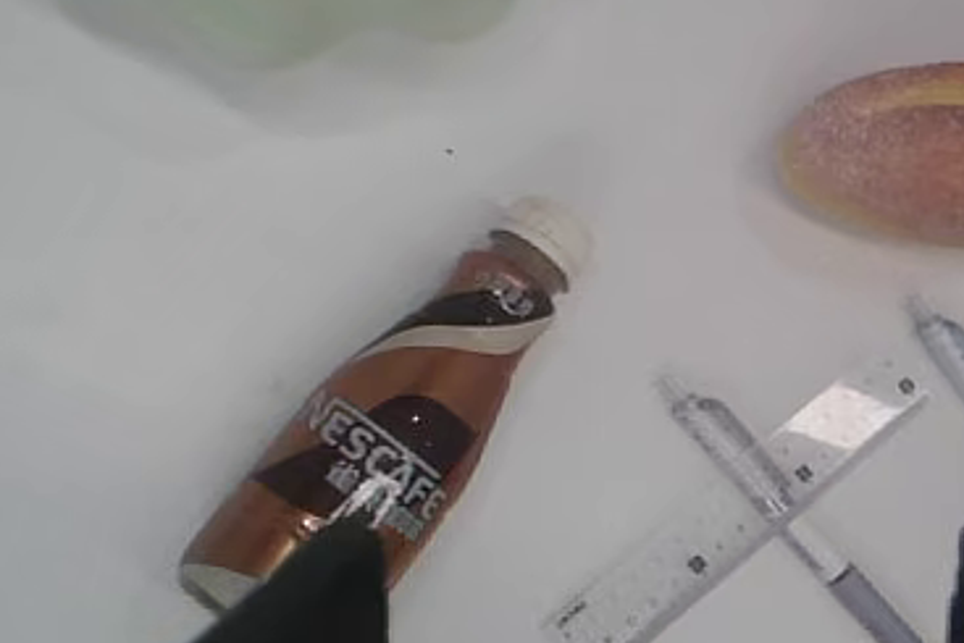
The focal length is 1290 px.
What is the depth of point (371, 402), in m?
0.391
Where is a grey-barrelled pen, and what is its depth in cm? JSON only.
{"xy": [707, 421], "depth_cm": 46.2}
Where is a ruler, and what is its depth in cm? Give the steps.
Location: (602, 628)
Edges: (717, 483), (765, 538)
Apparent size = sqrt((765 - 717)^2 + (538 - 483)^2) = 73 px
Real size ≈ 2.6 cm
Distance = focal length * real size / apparent size = 1290 * 2.6 / 73 = 45.9 cm
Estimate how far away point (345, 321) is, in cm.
44.5
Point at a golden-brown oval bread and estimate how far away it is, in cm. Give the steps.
Location: (941, 156)
Edges: (929, 66), (929, 242)
Apparent size = 242 - 66 = 176 px
Real size ≈ 6.2 cm
Distance = focal length * real size / apparent size = 1290 * 6.2 / 176 = 45.4 cm
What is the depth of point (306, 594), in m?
0.101
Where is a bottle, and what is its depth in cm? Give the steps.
Location: (387, 444)
Edges: (339, 369), (469, 476)
Apparent size = sqrt((469 - 339)^2 + (476 - 369)^2) = 168 px
Real size ≈ 5.2 cm
Distance = focal length * real size / apparent size = 1290 * 5.2 / 168 = 39.9 cm
